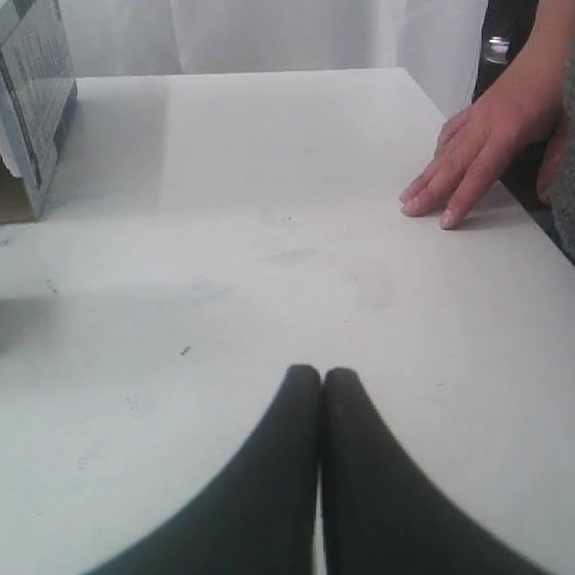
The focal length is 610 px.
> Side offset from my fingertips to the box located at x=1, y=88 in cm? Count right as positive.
-20.1
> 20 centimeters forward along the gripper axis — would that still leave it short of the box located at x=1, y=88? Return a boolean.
True
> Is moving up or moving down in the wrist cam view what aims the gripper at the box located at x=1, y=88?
up
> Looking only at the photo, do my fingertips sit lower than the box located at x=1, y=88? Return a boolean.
True
